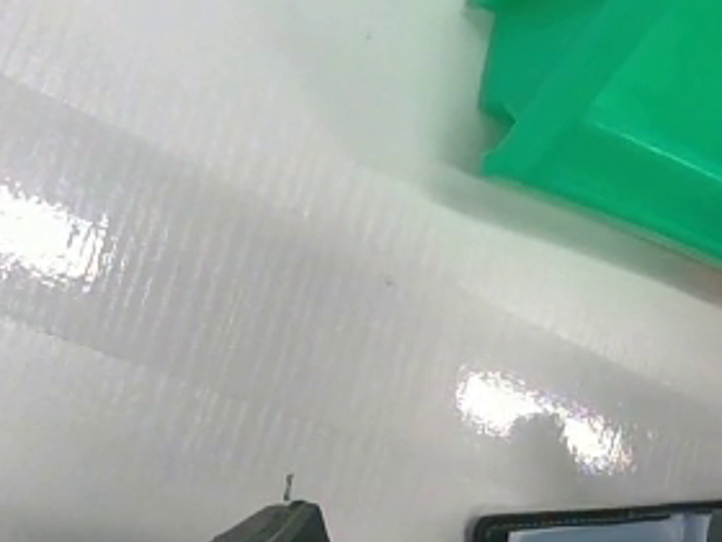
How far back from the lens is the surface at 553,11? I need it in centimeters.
~25.3 cm
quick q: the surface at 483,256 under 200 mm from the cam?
no
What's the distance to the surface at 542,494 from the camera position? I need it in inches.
~11.4 in
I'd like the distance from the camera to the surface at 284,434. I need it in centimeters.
~25.4 cm
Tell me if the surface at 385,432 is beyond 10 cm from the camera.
yes
